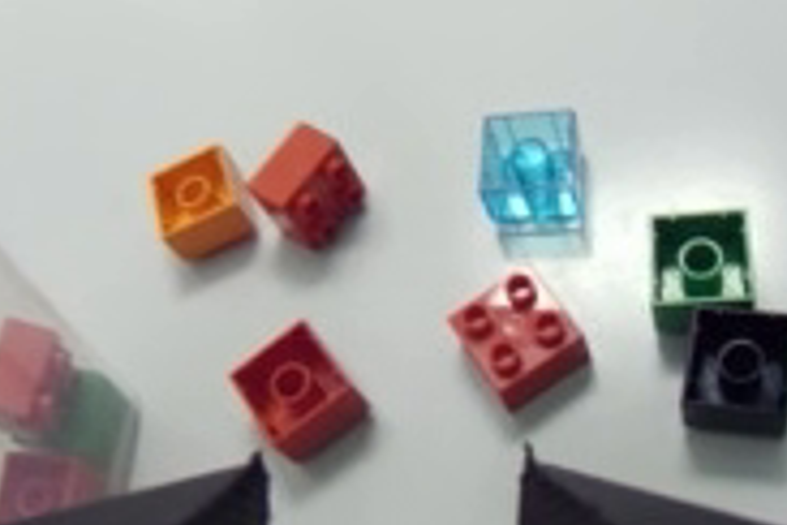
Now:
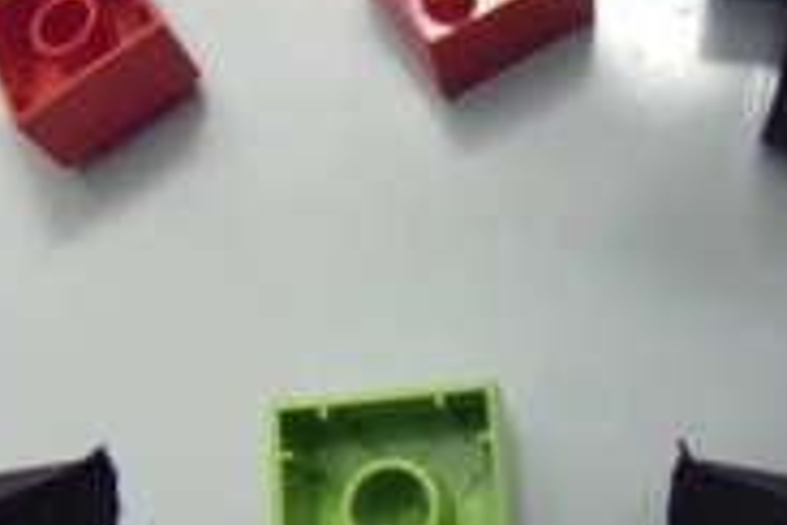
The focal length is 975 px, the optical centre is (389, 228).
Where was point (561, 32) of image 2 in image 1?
[571, 373]
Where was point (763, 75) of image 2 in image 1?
[679, 395]
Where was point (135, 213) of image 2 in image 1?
[337, 489]
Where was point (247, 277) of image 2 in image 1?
[406, 523]
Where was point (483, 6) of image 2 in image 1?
[526, 368]
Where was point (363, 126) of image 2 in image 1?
[464, 435]
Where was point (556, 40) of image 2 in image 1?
[570, 377]
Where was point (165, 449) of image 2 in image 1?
out of view
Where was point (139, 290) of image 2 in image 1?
out of view
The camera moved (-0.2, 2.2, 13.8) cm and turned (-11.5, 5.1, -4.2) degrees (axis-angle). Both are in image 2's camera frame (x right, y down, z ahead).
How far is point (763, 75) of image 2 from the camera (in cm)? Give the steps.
Match in image 1: (679, 395)
Lens distortion: too large to triangulate
Depth by eye ≈ 16.0 cm
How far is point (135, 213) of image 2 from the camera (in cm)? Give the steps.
Match in image 1: (337, 489)
Lens distortion: small
Without the rotation = (337, 489) rotated by (11.5, -5.1, 4.2) degrees = (241, 281)
Disparity in x = 241 − 135 = 106 px
Pixels from centre = 241 − 389 = -148 px
Depth = (focal length × move right − pixels from centre × move ahead) / disparity = (975 × (-0.2) − (-148) × 13.8) / 106 = (-195 − (-2042.4)) / 106 = 1847.4 / 106 = 17.4 cm
